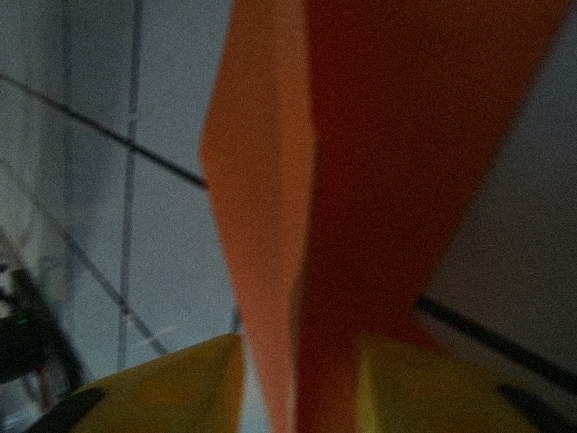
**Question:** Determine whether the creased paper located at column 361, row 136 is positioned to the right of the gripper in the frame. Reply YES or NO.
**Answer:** YES.

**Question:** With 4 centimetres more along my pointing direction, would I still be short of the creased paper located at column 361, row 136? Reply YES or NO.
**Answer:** NO.

